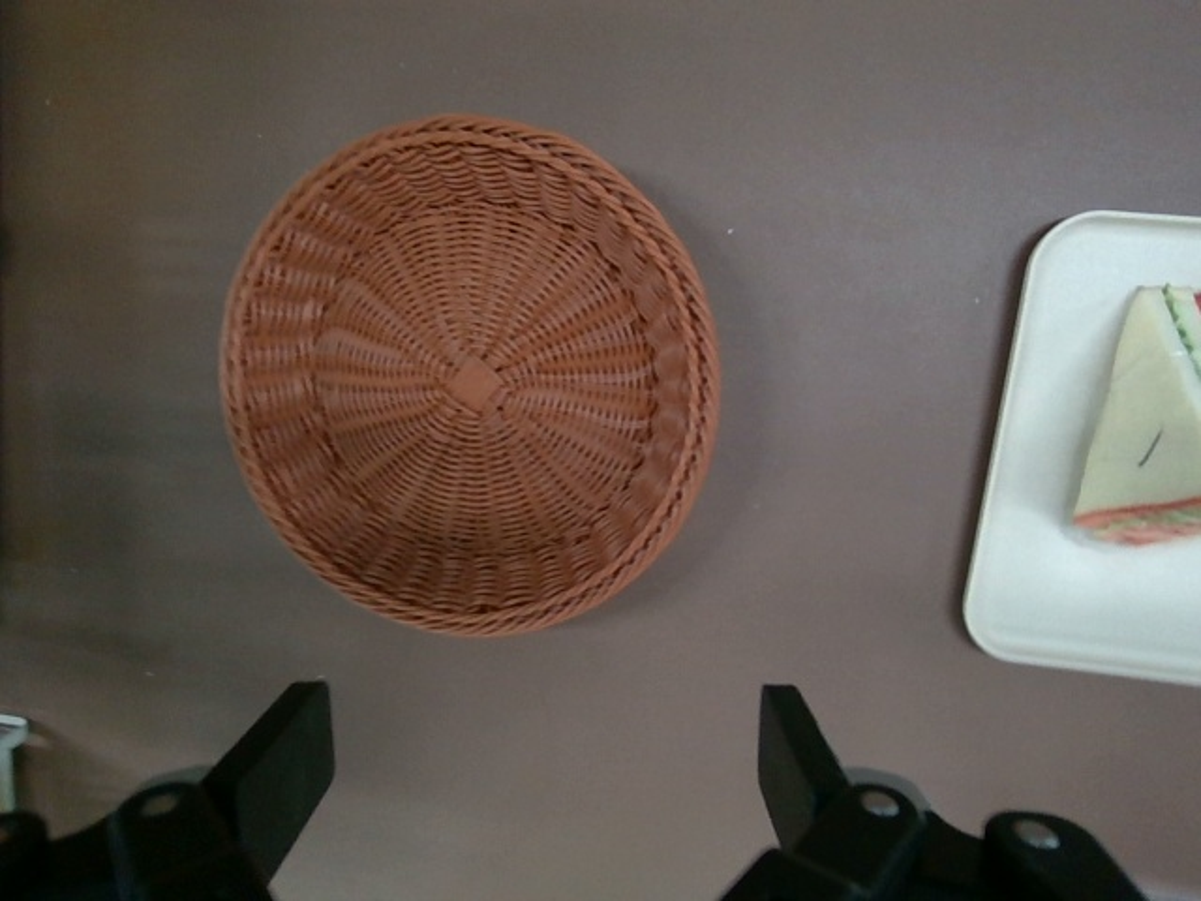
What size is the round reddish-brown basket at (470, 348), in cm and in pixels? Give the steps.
Actual size ≈ 29.1 cm
Opposite edges: (470, 117), (470, 633)
Apparent size = 633 - 117 = 516 px
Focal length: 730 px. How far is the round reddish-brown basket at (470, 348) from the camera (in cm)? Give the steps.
Distance from the camera = focal length × actual size / apparent size = 730 × 29.1 / 516 = 41.2 cm
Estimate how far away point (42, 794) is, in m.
0.565
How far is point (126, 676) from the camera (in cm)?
53.8
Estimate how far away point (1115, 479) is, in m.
0.410
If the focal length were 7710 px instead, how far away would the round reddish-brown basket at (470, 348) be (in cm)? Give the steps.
Distance from the camera = focal length × actual size / apparent size = 7710 × 29.1 / 516 = 434.8 cm
